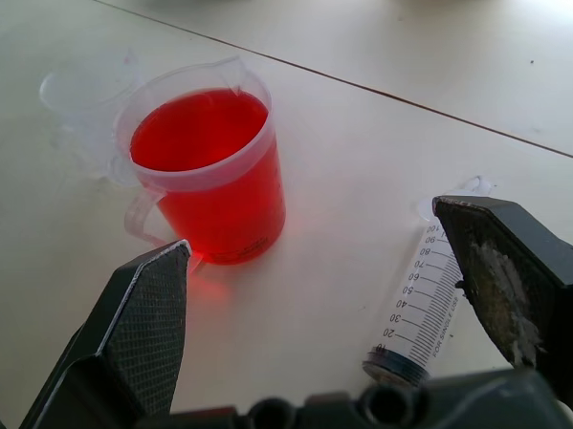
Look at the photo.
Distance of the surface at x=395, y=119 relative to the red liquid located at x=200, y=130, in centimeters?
17.1
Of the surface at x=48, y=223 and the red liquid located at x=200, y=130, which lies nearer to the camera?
red liquid located at x=200, y=130
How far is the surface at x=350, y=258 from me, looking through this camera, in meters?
0.244
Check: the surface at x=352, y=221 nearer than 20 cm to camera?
No.
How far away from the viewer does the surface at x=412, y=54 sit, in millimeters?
366
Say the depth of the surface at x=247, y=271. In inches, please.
9.5
